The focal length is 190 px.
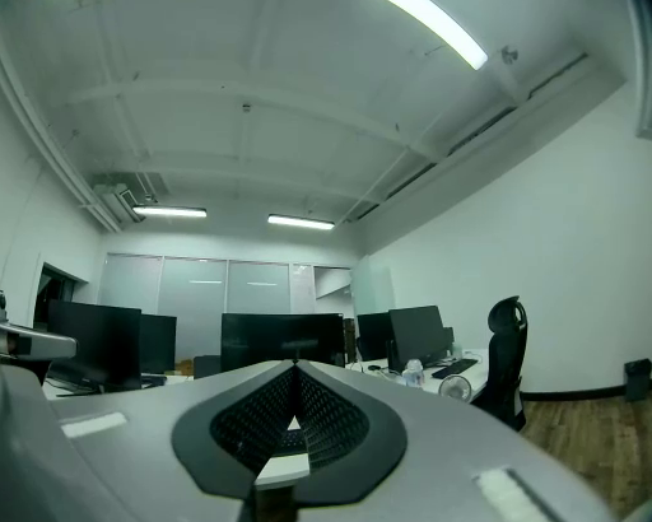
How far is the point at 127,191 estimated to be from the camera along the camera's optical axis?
6.536ft

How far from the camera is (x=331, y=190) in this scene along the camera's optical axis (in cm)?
336.0

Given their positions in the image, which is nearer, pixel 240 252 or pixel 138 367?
pixel 138 367

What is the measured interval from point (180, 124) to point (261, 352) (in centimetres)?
291.8

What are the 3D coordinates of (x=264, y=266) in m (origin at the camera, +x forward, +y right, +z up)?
(3.412, -1.137, -0.101)

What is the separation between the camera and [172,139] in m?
1.950

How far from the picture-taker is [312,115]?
2.019 meters

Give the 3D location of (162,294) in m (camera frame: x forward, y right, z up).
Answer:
(2.447, -2.666, -0.541)

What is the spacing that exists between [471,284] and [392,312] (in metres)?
1.769

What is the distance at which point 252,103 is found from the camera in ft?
5.724

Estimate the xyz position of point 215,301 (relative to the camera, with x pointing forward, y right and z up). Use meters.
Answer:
(2.828, -1.826, -0.668)

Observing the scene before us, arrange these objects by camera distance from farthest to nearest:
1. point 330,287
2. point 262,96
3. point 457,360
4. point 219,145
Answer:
point 330,287 > point 219,145 > point 262,96 > point 457,360

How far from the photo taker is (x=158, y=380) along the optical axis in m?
0.836

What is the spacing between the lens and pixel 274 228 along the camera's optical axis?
3.760 metres

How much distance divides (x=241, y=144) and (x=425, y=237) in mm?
3062

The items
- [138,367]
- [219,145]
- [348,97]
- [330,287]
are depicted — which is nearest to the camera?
[138,367]

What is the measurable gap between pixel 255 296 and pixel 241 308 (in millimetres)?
332

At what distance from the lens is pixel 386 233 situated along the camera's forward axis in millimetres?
3821

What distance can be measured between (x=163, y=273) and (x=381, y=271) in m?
3.858

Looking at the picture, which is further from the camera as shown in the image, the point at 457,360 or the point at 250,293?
the point at 250,293

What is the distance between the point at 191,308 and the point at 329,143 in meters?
3.371

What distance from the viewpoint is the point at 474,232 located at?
2228 millimetres

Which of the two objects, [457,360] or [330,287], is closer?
[457,360]
